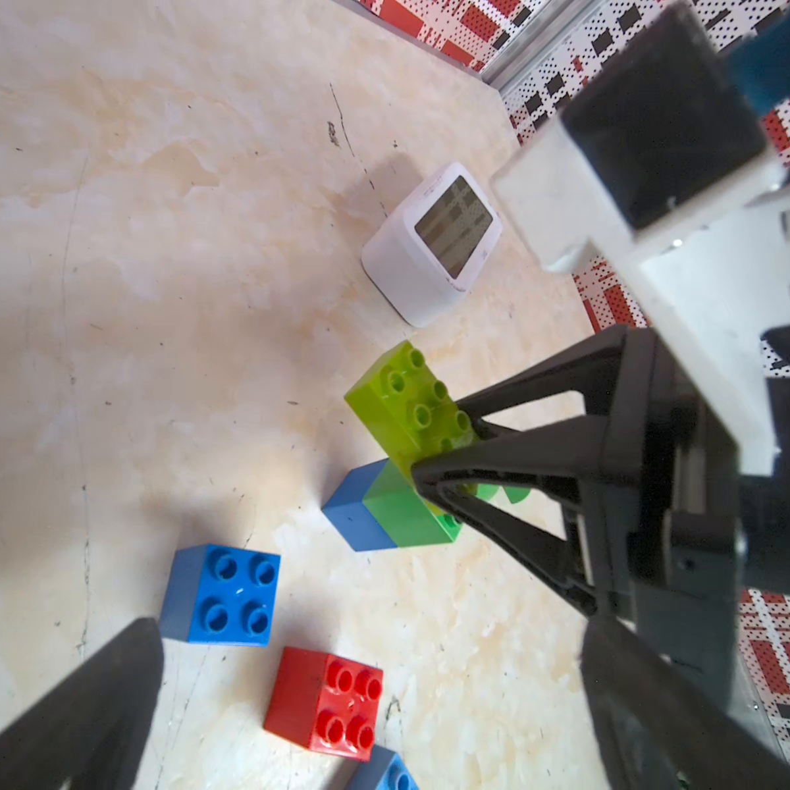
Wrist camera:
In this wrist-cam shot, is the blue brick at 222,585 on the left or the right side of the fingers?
Left
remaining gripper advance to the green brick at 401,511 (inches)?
Roughly 3.8 inches
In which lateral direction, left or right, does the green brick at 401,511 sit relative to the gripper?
Right
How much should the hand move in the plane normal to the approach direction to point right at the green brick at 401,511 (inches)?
Right 0.6 inches / down 2.0 inches
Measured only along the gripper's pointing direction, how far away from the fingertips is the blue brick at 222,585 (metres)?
Roughly 0.055 metres
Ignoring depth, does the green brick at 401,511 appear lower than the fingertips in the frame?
No
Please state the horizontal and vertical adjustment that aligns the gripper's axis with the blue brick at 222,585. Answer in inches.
Left 2.2 inches / down 1.9 inches
